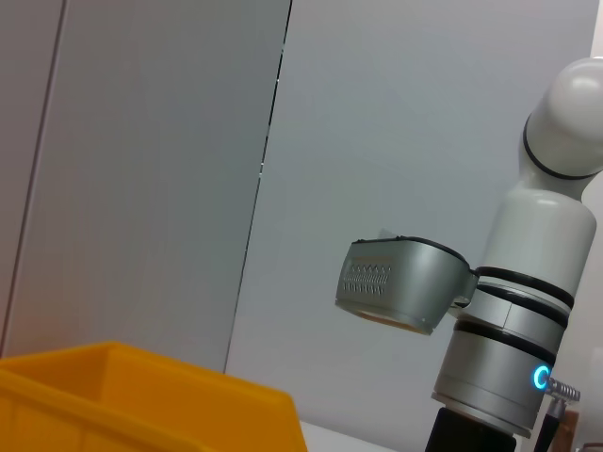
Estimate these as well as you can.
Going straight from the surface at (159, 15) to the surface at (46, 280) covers 10.5 inches.
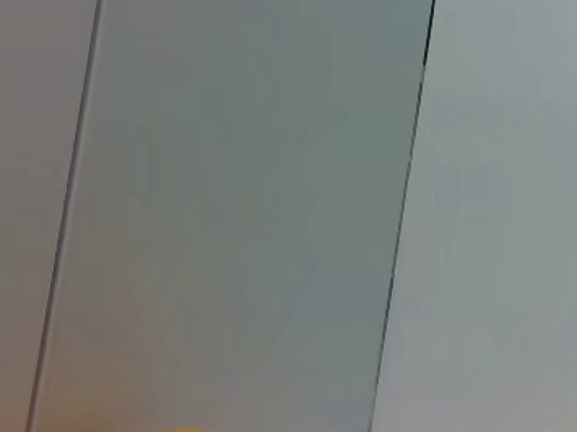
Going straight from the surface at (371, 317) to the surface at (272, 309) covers 6.3 inches.
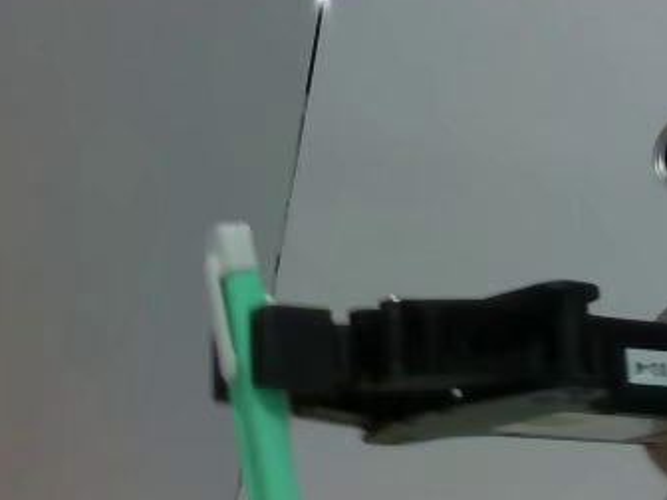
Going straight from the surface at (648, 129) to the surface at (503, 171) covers 3.6 inches.
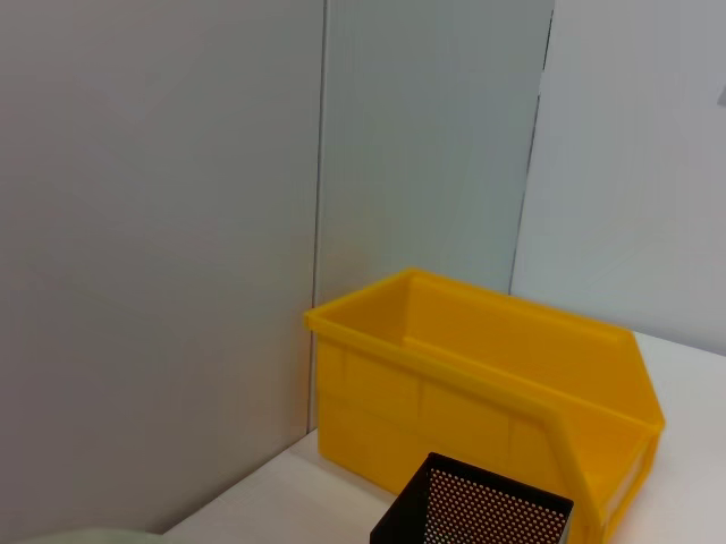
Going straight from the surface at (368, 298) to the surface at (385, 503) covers 5.8 inches.
